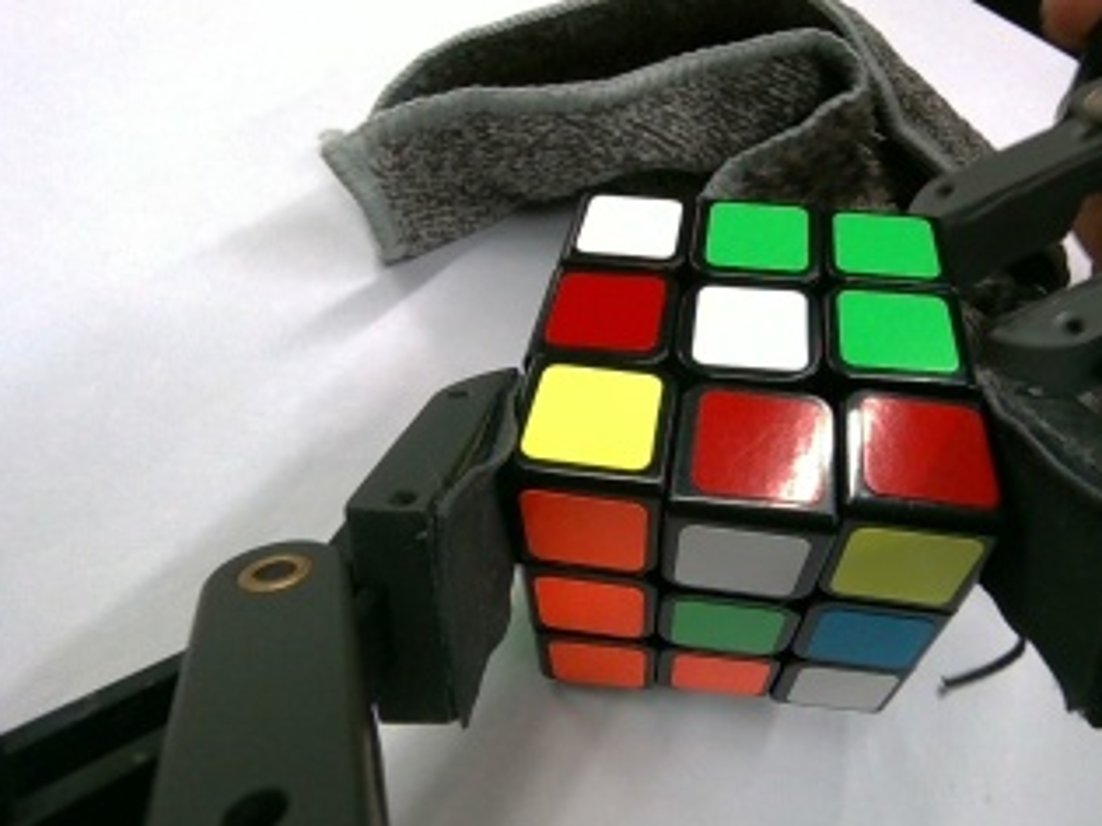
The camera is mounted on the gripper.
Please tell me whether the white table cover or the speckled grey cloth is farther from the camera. Farther: the speckled grey cloth
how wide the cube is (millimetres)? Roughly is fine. 52 mm
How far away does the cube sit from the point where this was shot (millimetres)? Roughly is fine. It's 84 mm away.
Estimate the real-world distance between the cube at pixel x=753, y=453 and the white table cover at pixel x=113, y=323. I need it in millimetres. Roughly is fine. I'd say 124 mm.
